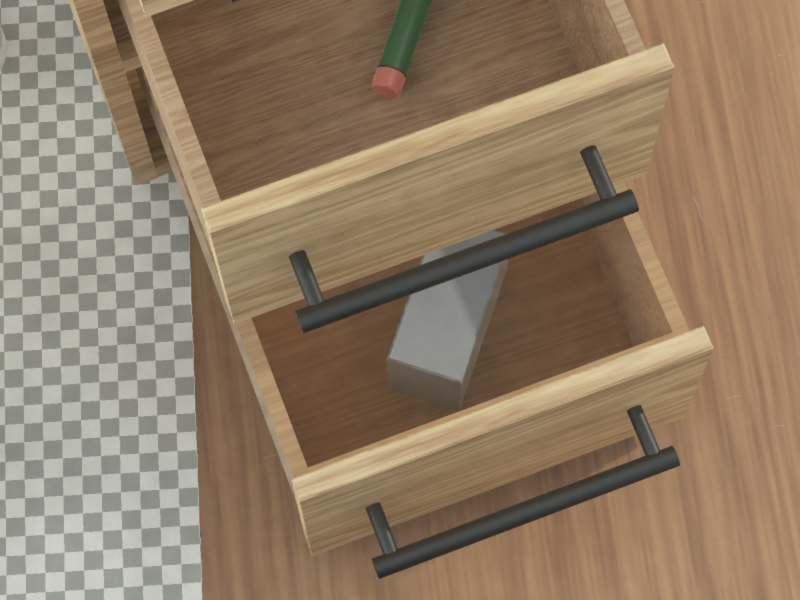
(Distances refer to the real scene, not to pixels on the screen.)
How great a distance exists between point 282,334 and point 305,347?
1.4cm

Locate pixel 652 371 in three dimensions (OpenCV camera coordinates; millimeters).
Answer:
(120, 34, 1084)

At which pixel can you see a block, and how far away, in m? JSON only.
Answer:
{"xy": [444, 331], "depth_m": 1.162}

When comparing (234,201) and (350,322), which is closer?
(234,201)

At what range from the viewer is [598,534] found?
120.6 centimetres

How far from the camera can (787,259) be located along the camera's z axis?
4.106 feet

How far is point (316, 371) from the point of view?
121.7 cm

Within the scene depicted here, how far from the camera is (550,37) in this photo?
1115 millimetres

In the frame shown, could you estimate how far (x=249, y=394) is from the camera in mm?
1231

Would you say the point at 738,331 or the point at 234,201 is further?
the point at 738,331

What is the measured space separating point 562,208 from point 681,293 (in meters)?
0.080

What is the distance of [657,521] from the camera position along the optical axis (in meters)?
1.208

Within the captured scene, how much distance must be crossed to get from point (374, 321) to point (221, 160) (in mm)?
166

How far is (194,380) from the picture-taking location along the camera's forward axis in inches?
48.52

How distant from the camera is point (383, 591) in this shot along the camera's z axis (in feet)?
3.930

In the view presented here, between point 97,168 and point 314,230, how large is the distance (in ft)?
1.010

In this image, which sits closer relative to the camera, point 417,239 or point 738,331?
point 417,239

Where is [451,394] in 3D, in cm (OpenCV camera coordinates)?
(2.7, 4.9, 118.1)
